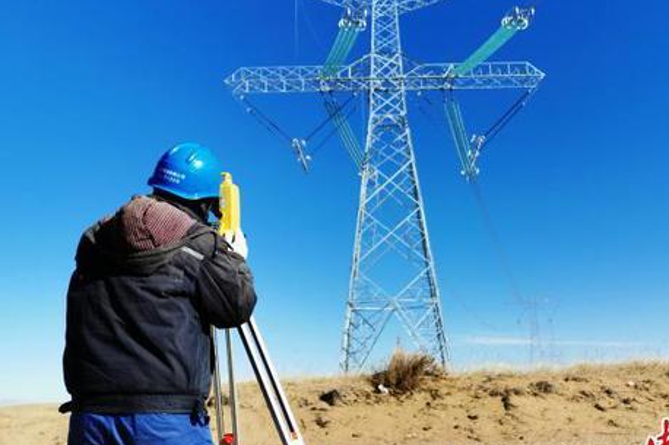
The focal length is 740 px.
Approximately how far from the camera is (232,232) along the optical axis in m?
3.50

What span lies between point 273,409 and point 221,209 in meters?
1.04

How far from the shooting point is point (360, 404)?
44.7 ft

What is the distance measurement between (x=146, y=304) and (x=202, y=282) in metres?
0.23

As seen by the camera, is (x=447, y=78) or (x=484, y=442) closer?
(x=484, y=442)

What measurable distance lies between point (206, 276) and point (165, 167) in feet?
2.37

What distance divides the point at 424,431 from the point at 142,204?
10389mm

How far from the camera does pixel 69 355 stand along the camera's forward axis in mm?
3030

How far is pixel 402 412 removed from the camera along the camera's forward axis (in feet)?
43.3

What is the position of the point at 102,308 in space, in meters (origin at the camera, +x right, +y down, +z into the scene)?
(-0.91, 0.34, 2.96)

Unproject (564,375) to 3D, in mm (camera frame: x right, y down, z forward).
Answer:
(4616, 3078, 14620)

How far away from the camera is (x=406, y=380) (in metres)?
14.1

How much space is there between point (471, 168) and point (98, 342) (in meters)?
20.7

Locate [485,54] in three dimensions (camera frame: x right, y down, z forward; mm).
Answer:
(4413, -4905, 21314)

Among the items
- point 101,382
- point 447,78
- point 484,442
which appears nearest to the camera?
point 101,382

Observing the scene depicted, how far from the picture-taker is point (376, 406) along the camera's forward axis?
1352 centimetres

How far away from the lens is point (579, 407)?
42.7 ft

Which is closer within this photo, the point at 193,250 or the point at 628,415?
the point at 193,250

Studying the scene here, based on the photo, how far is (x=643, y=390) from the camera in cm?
1362

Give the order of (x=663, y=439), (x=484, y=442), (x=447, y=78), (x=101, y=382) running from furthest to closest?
(x=447, y=78)
(x=484, y=442)
(x=663, y=439)
(x=101, y=382)

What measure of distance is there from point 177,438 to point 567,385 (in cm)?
1231

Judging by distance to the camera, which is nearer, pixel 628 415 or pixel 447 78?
pixel 628 415

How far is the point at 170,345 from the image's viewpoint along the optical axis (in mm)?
2891
